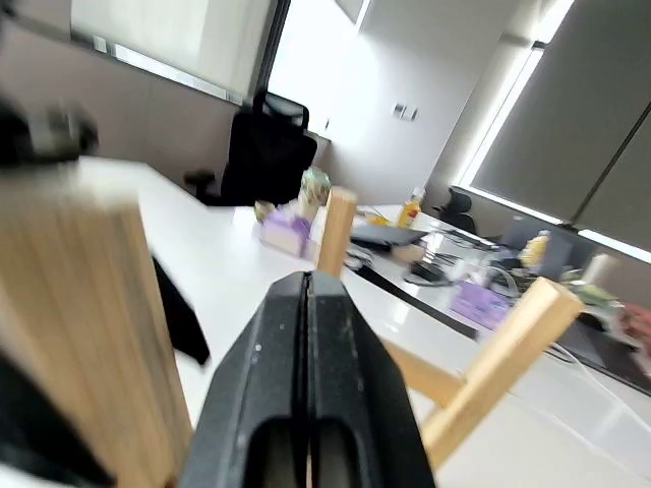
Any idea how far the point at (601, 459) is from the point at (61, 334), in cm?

The distance of the point at (601, 459) from the point at (61, 334) is about 62.5 centimetres.

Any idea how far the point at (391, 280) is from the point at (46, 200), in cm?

The distance of the point at (391, 280) from the point at (46, 200) is about 74.9 centimetres.

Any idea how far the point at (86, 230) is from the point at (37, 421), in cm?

The distance of the point at (86, 230) from the point at (37, 421) is about 4.6 centimetres.

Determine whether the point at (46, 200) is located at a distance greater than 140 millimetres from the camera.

No.

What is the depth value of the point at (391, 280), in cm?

The distance between the lens and the point at (391, 280) is 77.3 centimetres.

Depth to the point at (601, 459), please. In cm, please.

Relative to the camera, the point at (601, 459) sits at a depth of 41.8 centimetres.

